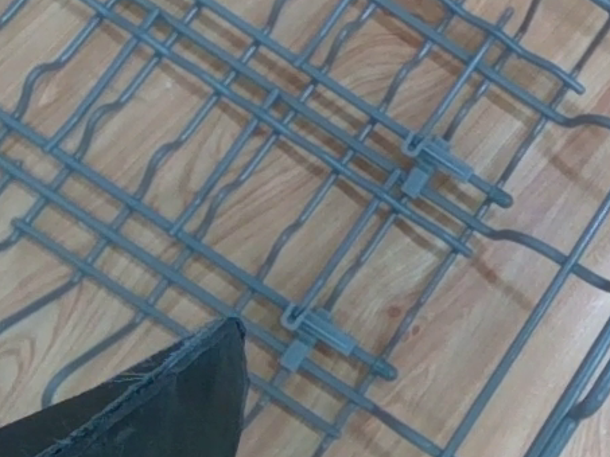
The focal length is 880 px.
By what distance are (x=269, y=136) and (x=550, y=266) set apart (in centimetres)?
12.7

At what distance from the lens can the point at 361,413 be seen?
35.0 centimetres

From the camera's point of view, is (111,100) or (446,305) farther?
(111,100)

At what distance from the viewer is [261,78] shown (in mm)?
366

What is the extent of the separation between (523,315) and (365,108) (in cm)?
10.7

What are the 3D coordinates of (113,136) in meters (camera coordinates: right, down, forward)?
(-0.074, -0.037, 0.375)

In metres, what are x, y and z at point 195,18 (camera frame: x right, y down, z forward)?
(-0.043, -0.088, 0.382)

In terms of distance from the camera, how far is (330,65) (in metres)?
0.37

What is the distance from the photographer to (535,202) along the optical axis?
0.36 meters

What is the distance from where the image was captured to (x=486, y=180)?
0.36 m

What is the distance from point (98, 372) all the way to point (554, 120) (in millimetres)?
208

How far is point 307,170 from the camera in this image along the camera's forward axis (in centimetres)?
36.8

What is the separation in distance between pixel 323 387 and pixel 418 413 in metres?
0.04

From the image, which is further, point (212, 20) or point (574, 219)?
point (212, 20)

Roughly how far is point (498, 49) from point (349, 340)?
141 mm

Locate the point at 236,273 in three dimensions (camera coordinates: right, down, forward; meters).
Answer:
(-0.025, 0.018, 0.358)

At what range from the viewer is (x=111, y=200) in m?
0.37

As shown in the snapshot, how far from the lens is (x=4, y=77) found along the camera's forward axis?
1.257 feet

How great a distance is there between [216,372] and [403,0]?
27.6cm

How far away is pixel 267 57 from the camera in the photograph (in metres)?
0.38
